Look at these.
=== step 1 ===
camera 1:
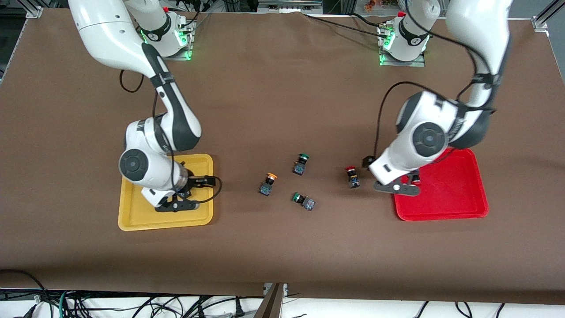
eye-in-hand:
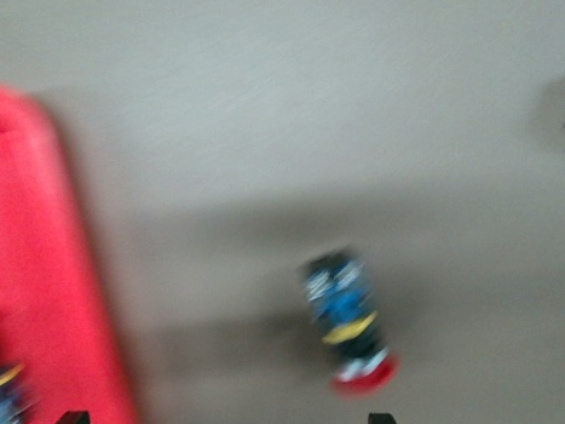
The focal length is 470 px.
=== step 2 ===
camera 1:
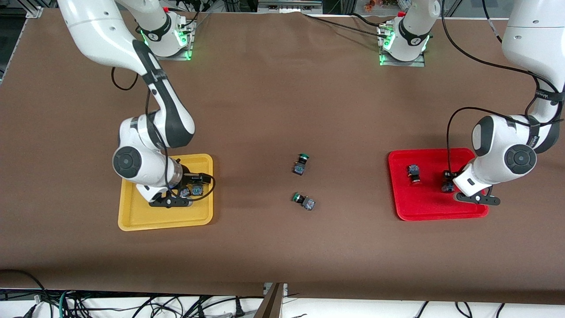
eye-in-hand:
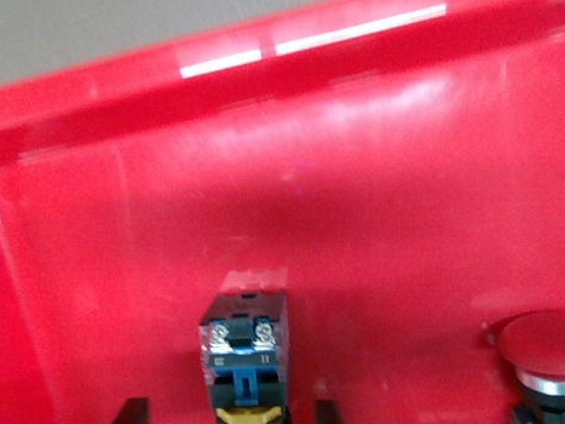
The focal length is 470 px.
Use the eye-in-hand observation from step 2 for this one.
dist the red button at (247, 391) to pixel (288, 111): 4.2 inches
